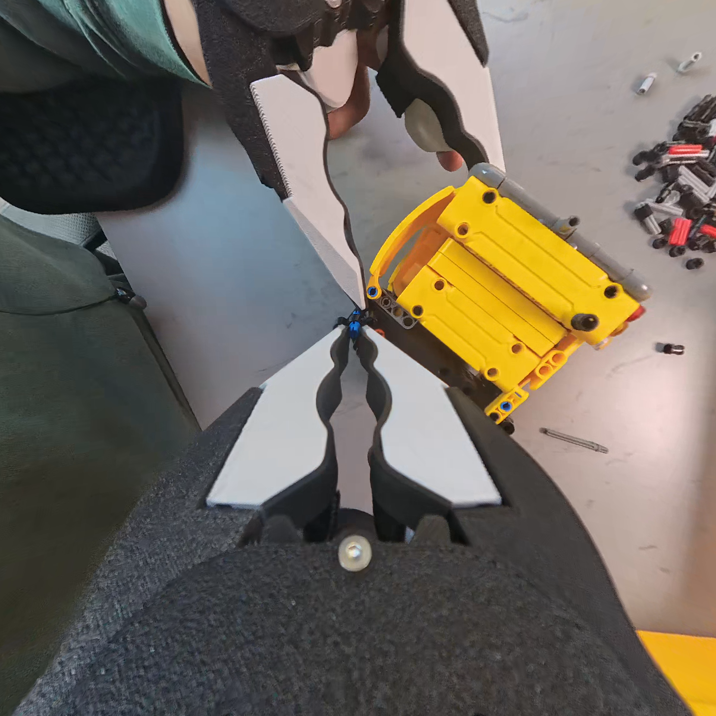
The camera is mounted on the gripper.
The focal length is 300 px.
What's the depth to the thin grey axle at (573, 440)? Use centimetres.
22.3 cm, roughly.
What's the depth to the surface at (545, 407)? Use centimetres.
22.6 cm, roughly.
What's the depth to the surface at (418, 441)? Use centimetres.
7.7 cm, roughly.
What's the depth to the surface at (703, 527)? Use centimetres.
21.9 cm, roughly.
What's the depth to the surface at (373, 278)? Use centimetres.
15.5 cm, roughly.
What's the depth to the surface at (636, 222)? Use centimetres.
20.4 cm, roughly.
